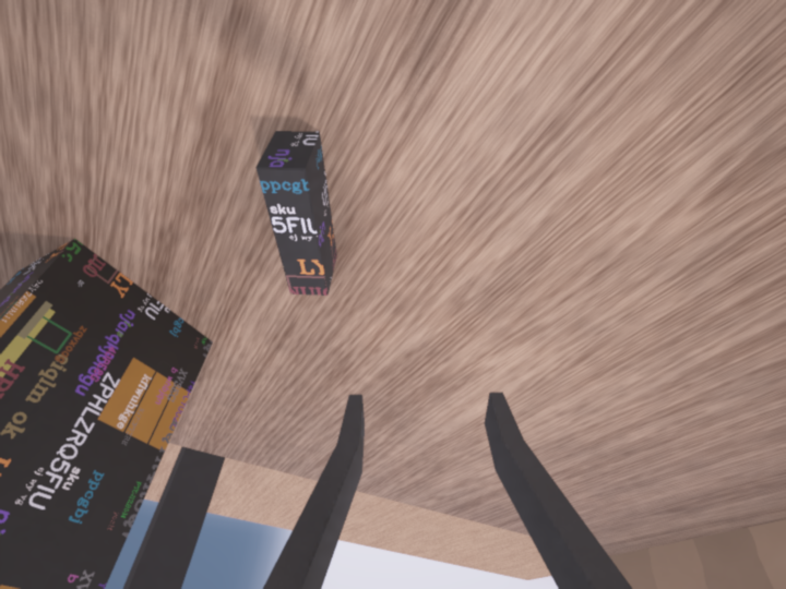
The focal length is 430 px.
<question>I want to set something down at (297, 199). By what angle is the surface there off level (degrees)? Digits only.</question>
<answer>0</answer>
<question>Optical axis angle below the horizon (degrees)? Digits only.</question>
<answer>43</answer>
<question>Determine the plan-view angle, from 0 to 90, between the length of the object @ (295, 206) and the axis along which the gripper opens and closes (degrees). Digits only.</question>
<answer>90</answer>
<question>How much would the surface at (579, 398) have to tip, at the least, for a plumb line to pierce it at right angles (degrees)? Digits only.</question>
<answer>0</answer>
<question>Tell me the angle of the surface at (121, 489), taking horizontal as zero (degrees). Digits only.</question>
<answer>90</answer>
